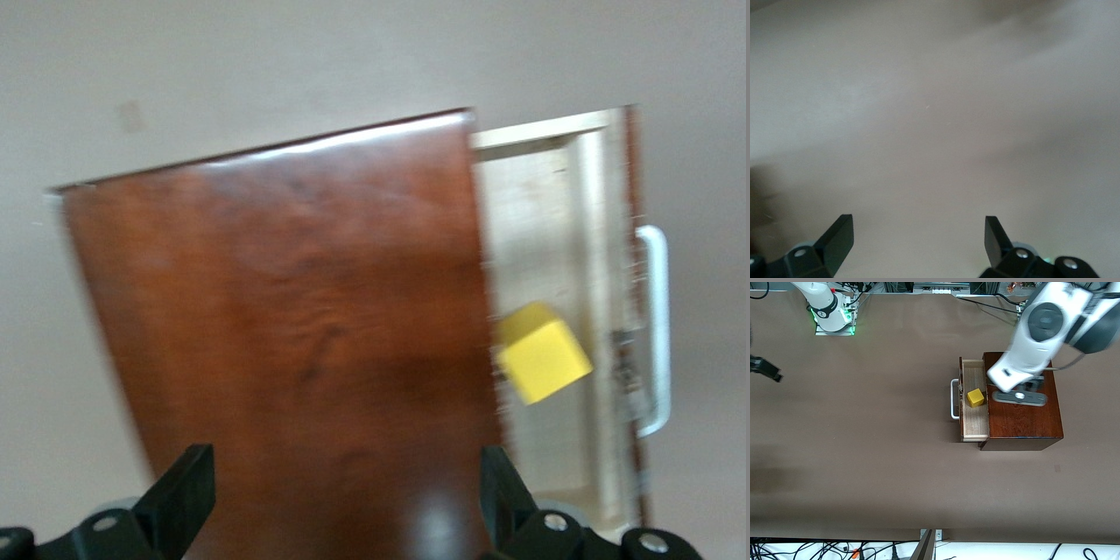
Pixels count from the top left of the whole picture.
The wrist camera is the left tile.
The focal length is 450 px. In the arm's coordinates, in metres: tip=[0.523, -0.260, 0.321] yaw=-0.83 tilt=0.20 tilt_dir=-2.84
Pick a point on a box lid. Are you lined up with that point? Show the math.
Box lid: at (292, 338)
Where the gripper would land: (377, 332)
Offset right in the image ≈ -0.053 m
Offset up in the image ≈ -0.004 m
Image right, in the arm's axes = (cos(yaw), sin(yaw)) = (cos(-0.83), sin(-0.83)) = (0.675, -0.738)
Image up, in the arm's axes = (-sin(yaw), cos(yaw)) = (0.738, 0.675)
Move = offset right * image right + offset up * image up = -0.053 * (0.675, -0.738) + (-0.004) * (0.738, 0.675) = (-0.039, 0.036) m
New position = tip + move = (0.523, -0.260) + (-0.039, 0.036) = (0.484, -0.224) m
Length of the move = sqrt((-0.039)^2 + 0.036^2) = 0.053 m
Lined up (within 0.02 m)? 0.053 >= 0.02, so no
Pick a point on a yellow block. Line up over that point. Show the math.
Yellow block: at (542, 353)
Where the gripper would land: (377, 332)
Offset right in the image ≈ 0.127 m
Offset up in the image ≈ -0.048 m
Image right, in the arm's axes = (cos(yaw), sin(yaw)) = (cos(-0.83), sin(-0.83)) = (0.675, -0.738)
Image up, in the arm's axes = (-sin(yaw), cos(yaw)) = (0.738, 0.675)
Move = offset right * image right + offset up * image up = 0.127 * (0.675, -0.738) + (-0.048) * (0.738, 0.675) = (0.050, -0.126) m
New position = tip + move = (0.523, -0.260) + (0.050, -0.126) = (0.573, -0.386) m
Length of the move = sqrt(0.050^2 + (-0.126)^2) = 0.136 m
Lined up to begin with (within 0.02 m)? 0.136 >= 0.02, so no
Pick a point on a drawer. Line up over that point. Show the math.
Drawer: at (559, 222)
Where the gripper would land: (377, 332)
Offset right in the image ≈ 0.170 m
Offset up in the image ≈ 0.038 m
Image right, in the arm's axes = (cos(yaw), sin(yaw)) = (cos(-0.83), sin(-0.83)) = (0.675, -0.738)
Image up, in the arm's axes = (-sin(yaw), cos(yaw)) = (0.738, 0.675)
Move = offset right * image right + offset up * image up = 0.170 * (0.675, -0.738) + 0.038 * (0.738, 0.675) = (0.143, -0.100) m
New position = tip + move = (0.523, -0.260) + (0.143, -0.100) = (0.666, -0.360) m
Length of the move = sqrt(0.143^2 + (-0.100)^2) = 0.174 m
Lined up to begin with (within 0.02 m)? 0.174 >= 0.02, so no
